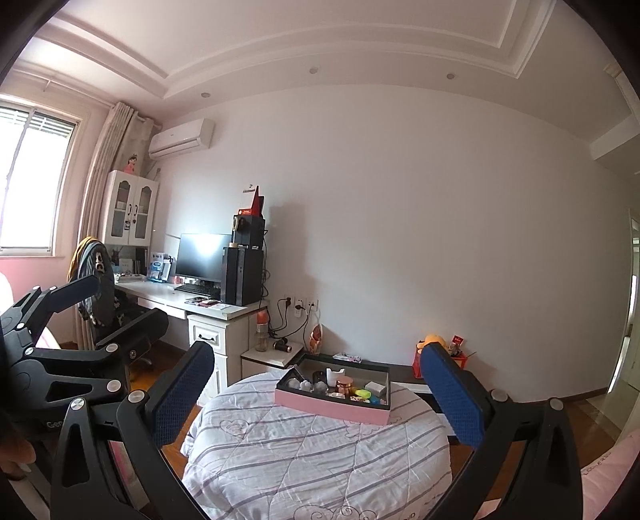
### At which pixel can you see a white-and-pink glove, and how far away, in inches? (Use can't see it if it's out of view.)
can't see it

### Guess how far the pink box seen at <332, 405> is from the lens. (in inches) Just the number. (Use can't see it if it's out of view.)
20.3

